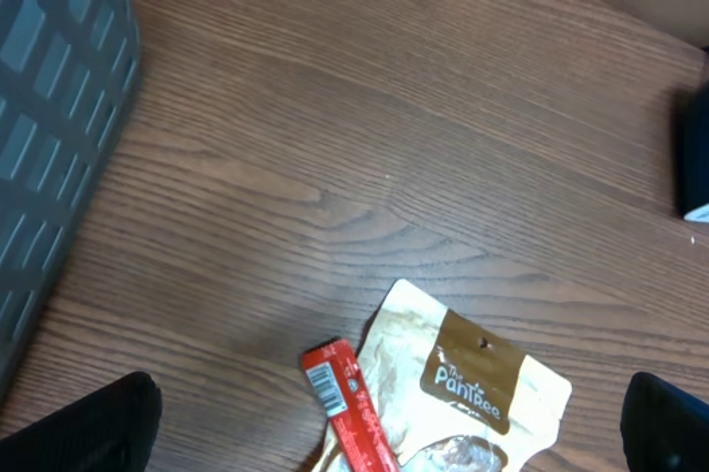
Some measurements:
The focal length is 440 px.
> how much up/down does the arm need to go, in the gripper's own frame, to face the tan PanTree pouch straight on
Measure in cm. Reply in plain English.
Target offset 14.7 centimetres down.
> Tell me the distance from the viewpoint to the tan PanTree pouch. Measure in cm. Reply in plain English.
Somewhere near 28.7 centimetres.
> Is the gripper more to the left than the tan PanTree pouch is?
Yes.
> Determine how far the end effector tips are from the red stick packet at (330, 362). Measure in cm. Reply in plain English.
The gap is 19.5 centimetres.
